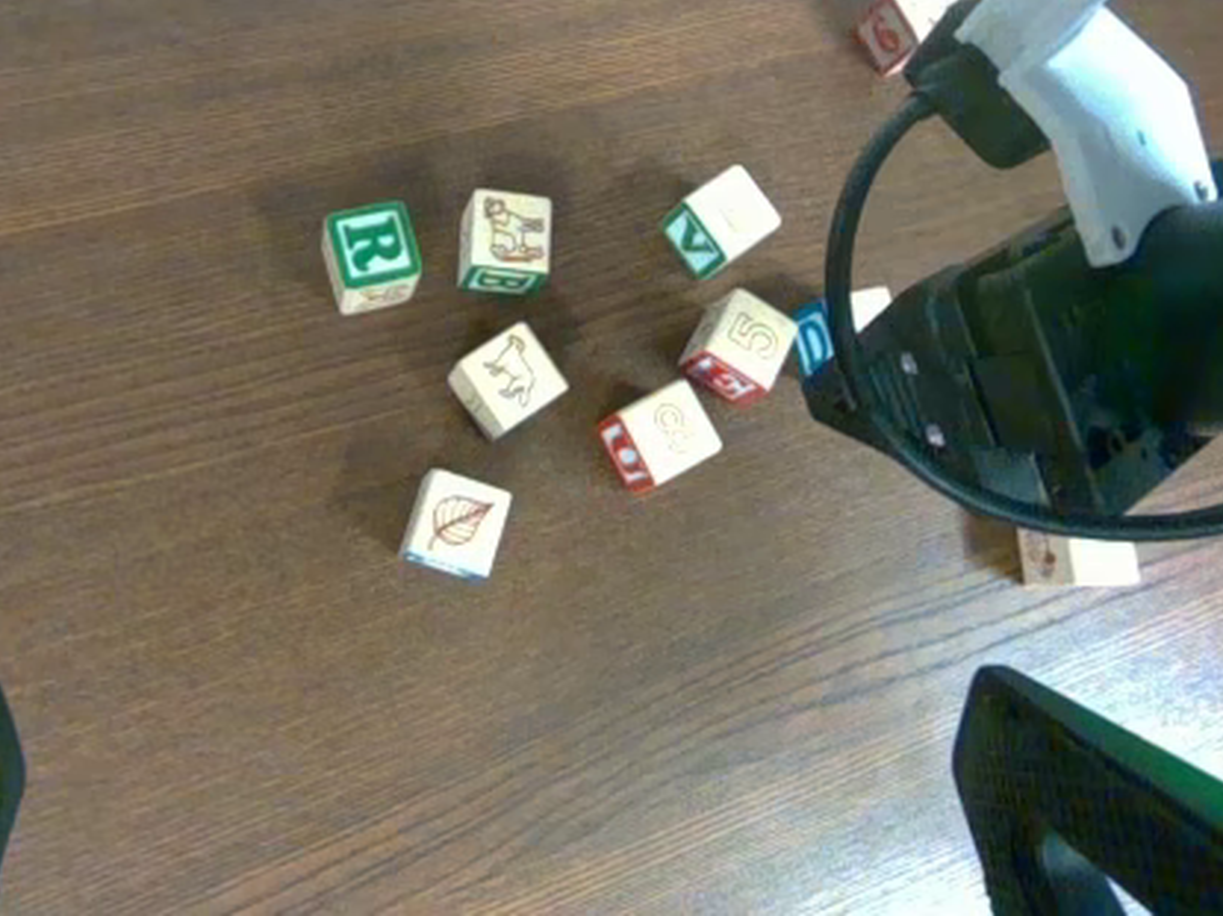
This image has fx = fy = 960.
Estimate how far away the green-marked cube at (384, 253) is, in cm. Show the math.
True size ≈ 3.3 cm
Edges: (329, 268), (418, 245)
Apparent size = √((418 − 329)² + (268 − 245)²) = 92 px
Depth = focal length × true size ÷ apparent size = 960 × 3.3 ÷ 92 = 34.4 cm
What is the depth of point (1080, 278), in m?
0.233
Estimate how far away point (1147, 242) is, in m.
0.229
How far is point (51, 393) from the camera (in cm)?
34.5
